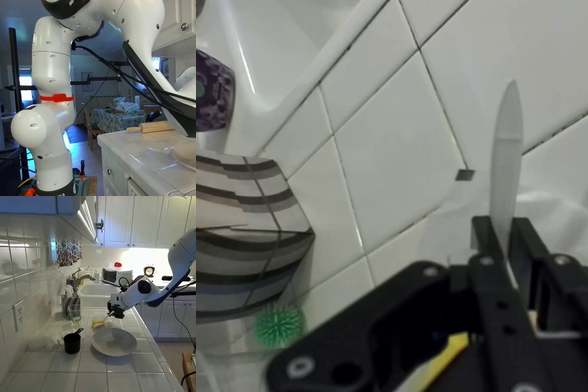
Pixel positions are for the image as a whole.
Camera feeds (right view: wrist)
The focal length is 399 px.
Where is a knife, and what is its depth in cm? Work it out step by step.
Pixel: (506, 158)
Edges: (490, 166), (520, 169)
Apparent size = sqrt((520 - 490)**2 + (169 - 166)**2) = 30 px
True size ~ 1.2 cm
Depth = focal length * true size / apparent size = 399 * 1.2 / 30 = 16.0 cm
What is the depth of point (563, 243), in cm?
21.1
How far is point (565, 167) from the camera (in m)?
0.213
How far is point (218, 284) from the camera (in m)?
0.326
